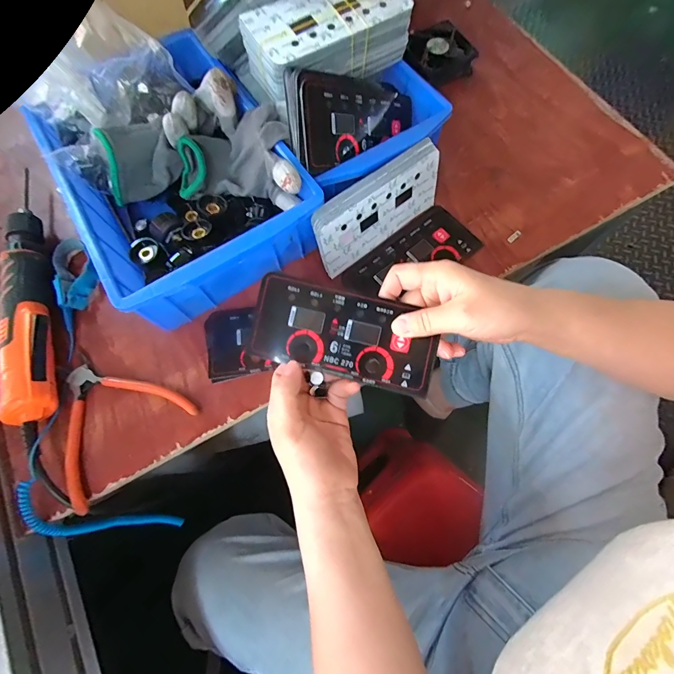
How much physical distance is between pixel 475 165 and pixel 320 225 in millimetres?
231

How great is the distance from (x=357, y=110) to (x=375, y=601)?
420 mm

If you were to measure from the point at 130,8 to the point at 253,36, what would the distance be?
214 millimetres

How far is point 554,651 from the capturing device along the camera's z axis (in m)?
0.20

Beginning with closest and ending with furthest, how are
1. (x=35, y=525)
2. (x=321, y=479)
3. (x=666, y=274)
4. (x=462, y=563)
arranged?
(x=321, y=479) < (x=35, y=525) < (x=462, y=563) < (x=666, y=274)

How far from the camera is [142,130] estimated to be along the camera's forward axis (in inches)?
14.21

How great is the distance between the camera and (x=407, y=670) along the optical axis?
9.57 inches

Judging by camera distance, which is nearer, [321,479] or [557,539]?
[321,479]

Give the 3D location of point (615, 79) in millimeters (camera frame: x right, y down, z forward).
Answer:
(1177, -1087, 1472)

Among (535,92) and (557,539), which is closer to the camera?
(557,539)

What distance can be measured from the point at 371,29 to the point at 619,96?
178.3 cm

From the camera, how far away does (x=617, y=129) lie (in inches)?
17.04

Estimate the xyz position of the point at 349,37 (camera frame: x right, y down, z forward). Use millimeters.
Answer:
(12, -276, 321)

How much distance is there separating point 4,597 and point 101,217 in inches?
13.50

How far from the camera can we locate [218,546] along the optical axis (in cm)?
46.4

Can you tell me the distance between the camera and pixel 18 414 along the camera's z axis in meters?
0.31

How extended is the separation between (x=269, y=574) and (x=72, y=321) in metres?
0.37

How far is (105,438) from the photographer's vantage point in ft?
1.09

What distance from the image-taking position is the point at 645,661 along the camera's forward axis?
0.575 ft

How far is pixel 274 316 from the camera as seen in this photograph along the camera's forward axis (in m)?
0.29

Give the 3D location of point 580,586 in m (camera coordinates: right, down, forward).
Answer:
(0.164, 0.168, 0.235)

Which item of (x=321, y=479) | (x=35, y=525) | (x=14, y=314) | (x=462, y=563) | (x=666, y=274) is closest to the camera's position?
(x=321, y=479)

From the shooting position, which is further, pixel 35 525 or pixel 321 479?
pixel 35 525
